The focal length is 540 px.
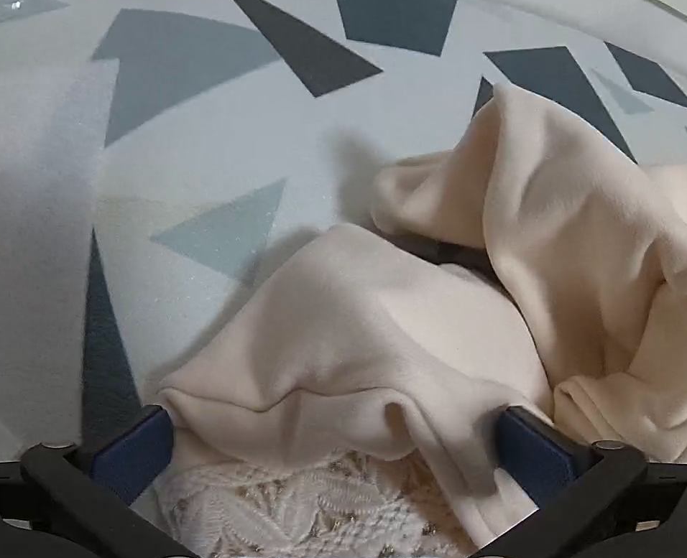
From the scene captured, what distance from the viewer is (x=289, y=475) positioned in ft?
0.510

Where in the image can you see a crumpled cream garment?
(614, 289)

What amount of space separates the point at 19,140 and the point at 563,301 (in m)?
0.234

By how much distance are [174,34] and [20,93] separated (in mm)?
93

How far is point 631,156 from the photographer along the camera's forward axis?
329 millimetres

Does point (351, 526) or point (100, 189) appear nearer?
point (351, 526)

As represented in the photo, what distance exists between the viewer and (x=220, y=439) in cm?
14.4

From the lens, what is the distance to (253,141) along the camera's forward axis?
0.237m

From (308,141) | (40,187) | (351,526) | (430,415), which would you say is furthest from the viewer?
(308,141)

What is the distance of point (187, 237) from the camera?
200 mm

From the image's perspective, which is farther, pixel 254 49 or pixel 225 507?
pixel 254 49

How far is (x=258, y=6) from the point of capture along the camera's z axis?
0.991ft

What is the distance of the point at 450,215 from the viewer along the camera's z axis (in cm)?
18.1

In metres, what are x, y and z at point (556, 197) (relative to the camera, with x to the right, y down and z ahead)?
(0.065, -0.025, 0.154)

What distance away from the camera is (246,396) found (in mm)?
143

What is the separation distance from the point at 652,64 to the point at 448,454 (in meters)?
0.500

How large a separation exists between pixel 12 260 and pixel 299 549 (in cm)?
14.5

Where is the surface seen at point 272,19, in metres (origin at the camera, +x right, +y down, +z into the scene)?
(-0.043, -0.158, 0.298)
